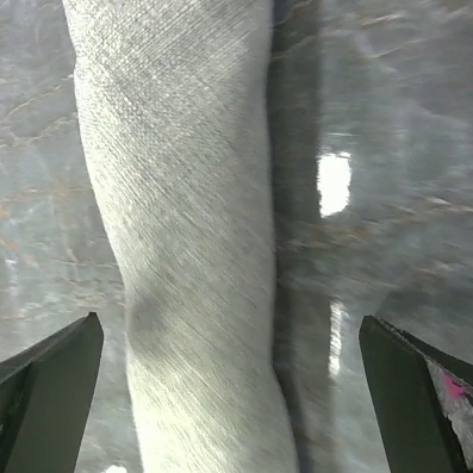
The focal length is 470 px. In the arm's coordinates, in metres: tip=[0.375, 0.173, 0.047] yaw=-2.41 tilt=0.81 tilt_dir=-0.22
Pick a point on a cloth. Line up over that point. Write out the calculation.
Cloth: pixel (173, 49)
Spot straight below the gripper: (230, 329)
Error right in the picture ≈ -0.014 m
Error up in the picture ≈ 0.084 m
Picture right, in the arm's axes = (cos(yaw), sin(yaw)) = (cos(-2.41), sin(-2.41)) = (-0.744, -0.668)
Picture up, in the arm's axes = (-sin(yaw), cos(yaw)) = (0.668, -0.744)
Move = error right × picture right + error up × picture up = -0.014 × (-0.744, -0.668) + 0.084 × (0.668, -0.744) = (0.067, -0.053) m
New position = tip + move = (0.375, 0.173) + (0.067, -0.053) = (0.442, 0.120) m
Length of the move = √(0.067² + (-0.053)²) = 0.085 m
Already lined up (within 0.02 m)? 0.085 ≥ 0.02, so no
